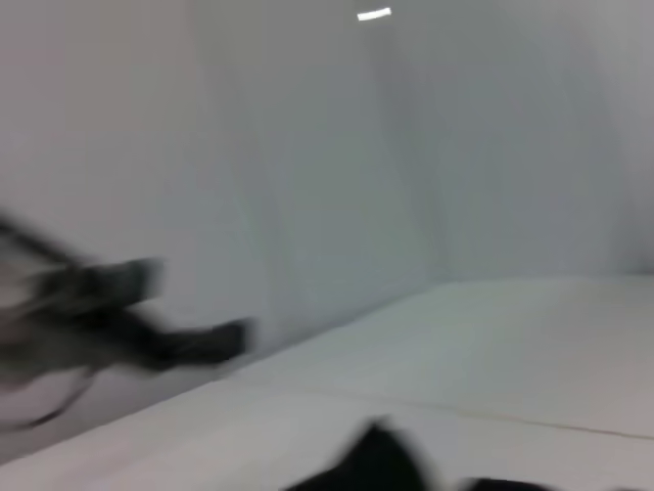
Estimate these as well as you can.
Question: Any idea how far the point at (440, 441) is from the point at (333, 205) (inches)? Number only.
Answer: 24.0

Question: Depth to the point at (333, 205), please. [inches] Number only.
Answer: 43.6

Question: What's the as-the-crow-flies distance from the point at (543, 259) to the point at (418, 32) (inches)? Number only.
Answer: 19.5

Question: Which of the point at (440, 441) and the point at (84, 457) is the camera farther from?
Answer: point at (84, 457)

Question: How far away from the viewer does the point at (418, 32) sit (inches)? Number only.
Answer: 47.6

